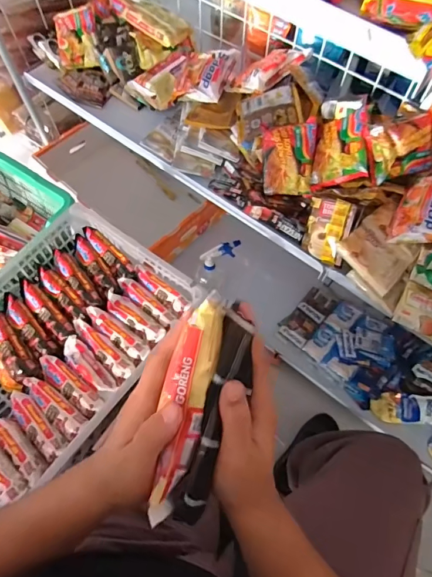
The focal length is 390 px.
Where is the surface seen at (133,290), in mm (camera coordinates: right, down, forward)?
(-149, 4, 703)

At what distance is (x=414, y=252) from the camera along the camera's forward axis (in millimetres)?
695

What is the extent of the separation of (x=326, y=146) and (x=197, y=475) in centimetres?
61.5

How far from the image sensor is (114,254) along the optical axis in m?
0.721

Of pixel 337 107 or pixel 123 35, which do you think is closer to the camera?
pixel 337 107

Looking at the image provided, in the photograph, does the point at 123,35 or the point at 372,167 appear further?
the point at 123,35

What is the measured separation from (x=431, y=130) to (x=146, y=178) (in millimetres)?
849

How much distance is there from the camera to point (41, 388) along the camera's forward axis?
0.623 meters

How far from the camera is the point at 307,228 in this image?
721mm

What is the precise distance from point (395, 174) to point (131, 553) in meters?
0.689

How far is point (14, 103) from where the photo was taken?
1.296 m

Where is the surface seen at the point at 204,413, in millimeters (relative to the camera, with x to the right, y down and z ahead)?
(-8, 88, 272)

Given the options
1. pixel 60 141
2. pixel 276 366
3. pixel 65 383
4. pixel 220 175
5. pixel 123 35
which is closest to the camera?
pixel 65 383

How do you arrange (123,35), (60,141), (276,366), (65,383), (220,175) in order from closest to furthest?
(65,383) → (220,175) → (123,35) → (276,366) → (60,141)

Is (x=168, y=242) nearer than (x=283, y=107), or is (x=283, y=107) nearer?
(x=283, y=107)

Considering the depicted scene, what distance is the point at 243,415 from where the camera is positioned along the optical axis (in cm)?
27.4

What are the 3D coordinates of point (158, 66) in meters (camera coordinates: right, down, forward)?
(-0.126, -0.484, 0.850)

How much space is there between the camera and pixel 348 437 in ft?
2.214

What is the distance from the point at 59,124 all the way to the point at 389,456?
1.236m

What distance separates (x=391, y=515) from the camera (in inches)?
21.07

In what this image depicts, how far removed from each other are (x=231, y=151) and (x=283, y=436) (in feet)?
2.470

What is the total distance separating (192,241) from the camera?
46.02 inches

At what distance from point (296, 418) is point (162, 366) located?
865 mm
